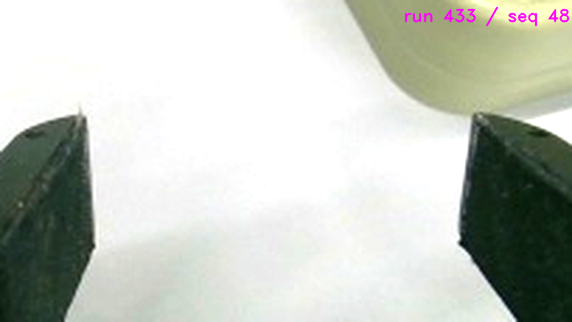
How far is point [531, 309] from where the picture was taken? 89 millimeters
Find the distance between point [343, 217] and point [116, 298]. 52 millimeters
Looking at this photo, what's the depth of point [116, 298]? 120 millimeters
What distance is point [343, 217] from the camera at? 138 millimeters
